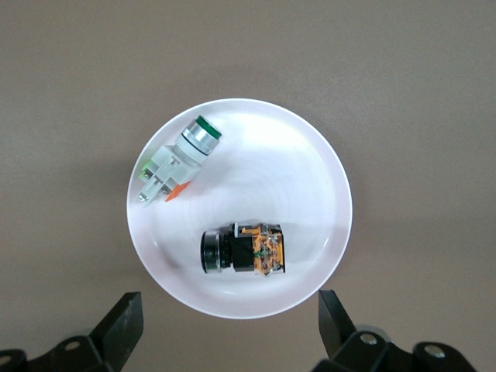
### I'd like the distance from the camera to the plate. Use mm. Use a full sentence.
The distance from the camera to the plate is 253 millimeters.

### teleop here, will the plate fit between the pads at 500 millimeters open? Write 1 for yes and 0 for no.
1

